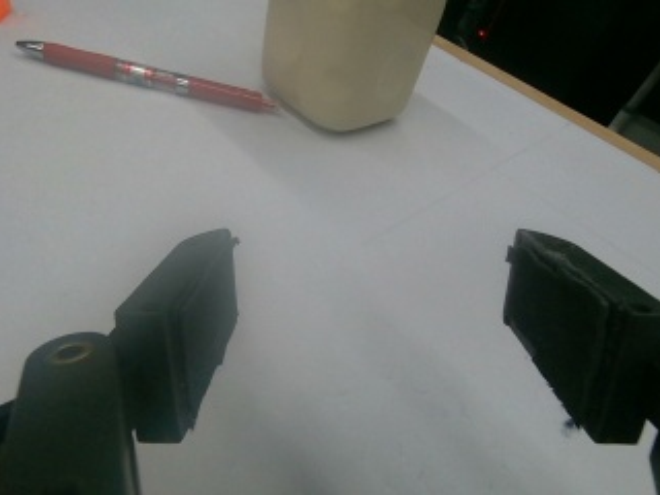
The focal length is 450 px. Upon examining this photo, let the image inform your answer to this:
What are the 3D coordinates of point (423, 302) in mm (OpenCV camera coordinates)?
(40, 23, 192)

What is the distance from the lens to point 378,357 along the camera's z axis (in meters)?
0.167

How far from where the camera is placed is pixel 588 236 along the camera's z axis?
0.263 meters

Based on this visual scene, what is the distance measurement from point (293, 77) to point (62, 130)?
12.4 cm

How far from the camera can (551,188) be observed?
29.3cm

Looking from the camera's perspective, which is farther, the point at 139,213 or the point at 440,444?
the point at 139,213

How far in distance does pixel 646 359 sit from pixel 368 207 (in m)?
0.170

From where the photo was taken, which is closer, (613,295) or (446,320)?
(613,295)

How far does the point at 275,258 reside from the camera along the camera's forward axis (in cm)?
19.0

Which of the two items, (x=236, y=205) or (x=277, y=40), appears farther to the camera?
(x=277, y=40)

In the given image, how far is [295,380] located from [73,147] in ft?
0.505

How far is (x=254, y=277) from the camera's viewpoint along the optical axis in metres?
0.180

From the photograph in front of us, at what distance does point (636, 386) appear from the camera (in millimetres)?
70

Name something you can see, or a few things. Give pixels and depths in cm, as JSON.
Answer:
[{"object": "red pen", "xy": [147, 75], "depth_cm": 25.9}, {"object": "cream cup", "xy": [349, 56], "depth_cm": 23.4}]

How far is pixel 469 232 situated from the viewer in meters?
0.237

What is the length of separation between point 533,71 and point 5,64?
172.9cm

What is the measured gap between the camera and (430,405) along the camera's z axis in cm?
15.7

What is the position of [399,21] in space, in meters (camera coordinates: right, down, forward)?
(0.036, -0.117, 0.231)
